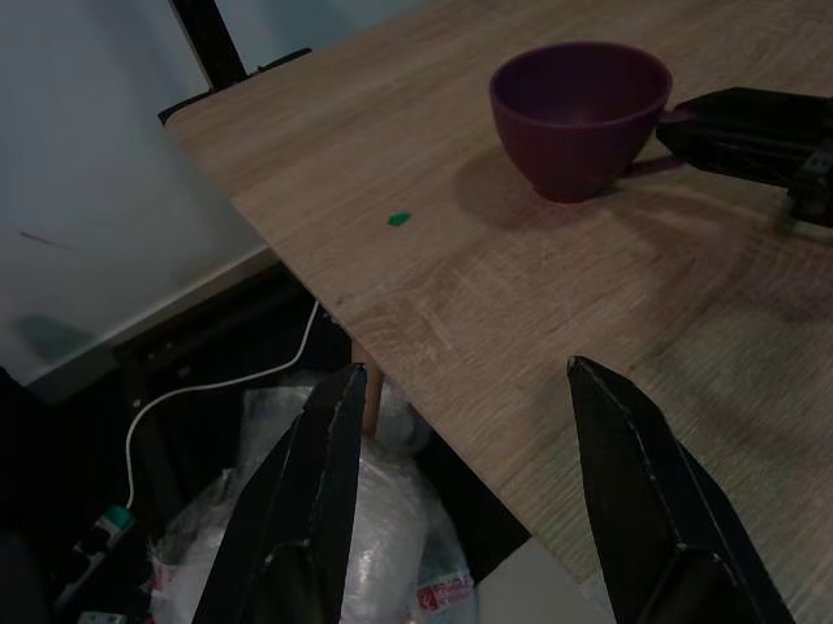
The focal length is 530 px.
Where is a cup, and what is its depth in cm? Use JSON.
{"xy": [579, 112], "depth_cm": 34.2}
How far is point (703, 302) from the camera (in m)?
0.26
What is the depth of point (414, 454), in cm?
83.9
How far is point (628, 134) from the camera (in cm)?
27.7
